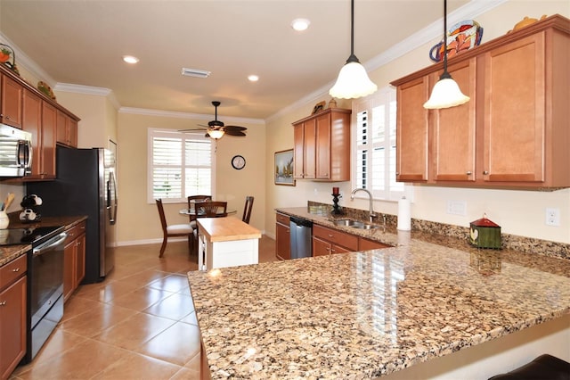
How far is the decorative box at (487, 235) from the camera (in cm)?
214.8
